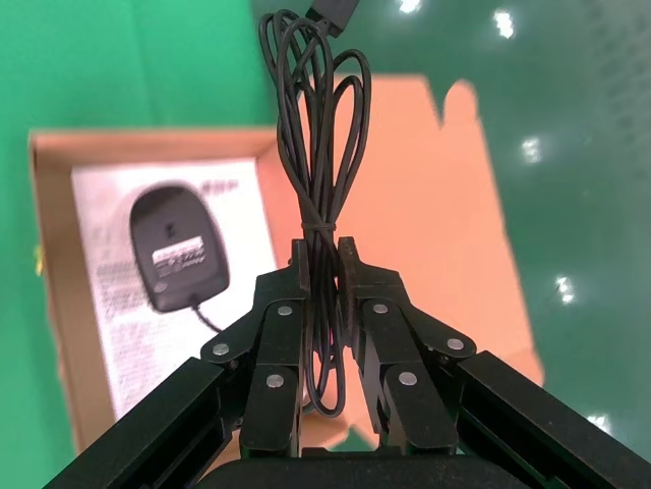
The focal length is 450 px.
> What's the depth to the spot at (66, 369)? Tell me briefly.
The z-distance from the camera to the spot at (66, 369) is 28.2cm.
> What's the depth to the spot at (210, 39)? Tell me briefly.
The z-distance from the camera to the spot at (210, 39) is 40.8cm.
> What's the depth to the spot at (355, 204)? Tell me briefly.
The z-distance from the camera to the spot at (355, 204) is 38.6cm.
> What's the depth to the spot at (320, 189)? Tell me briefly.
The z-distance from the camera to the spot at (320, 189) is 14.8cm.
